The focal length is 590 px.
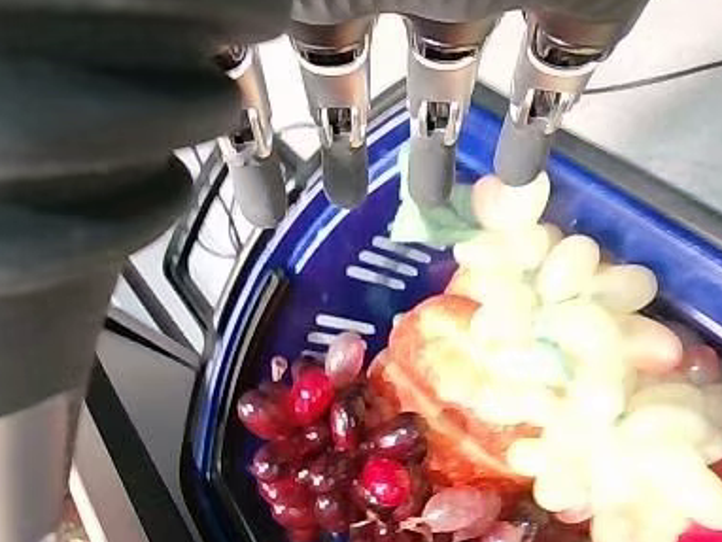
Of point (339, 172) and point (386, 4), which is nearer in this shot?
point (386, 4)

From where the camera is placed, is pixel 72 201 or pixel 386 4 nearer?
pixel 72 201

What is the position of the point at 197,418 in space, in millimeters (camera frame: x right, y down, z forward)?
(-105, 95, 379)

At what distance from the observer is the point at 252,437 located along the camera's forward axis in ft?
1.27

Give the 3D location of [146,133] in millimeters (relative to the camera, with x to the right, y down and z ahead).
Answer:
(-18, -12, 54)

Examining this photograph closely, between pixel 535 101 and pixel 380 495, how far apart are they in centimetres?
26.1

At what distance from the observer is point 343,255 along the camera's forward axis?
1.265ft

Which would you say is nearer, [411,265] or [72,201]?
[72,201]

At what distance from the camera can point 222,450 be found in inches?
14.98

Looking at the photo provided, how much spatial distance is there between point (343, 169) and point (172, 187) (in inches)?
4.38

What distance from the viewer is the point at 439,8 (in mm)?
87

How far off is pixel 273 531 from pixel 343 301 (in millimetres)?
155

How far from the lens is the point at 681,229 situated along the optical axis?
9.83 inches

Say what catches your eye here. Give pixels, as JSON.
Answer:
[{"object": "orange fruit", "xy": [422, 393]}]

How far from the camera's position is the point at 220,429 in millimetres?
380

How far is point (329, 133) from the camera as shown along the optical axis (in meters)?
0.16

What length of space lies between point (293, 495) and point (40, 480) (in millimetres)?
311

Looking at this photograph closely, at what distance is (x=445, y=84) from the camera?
148 mm
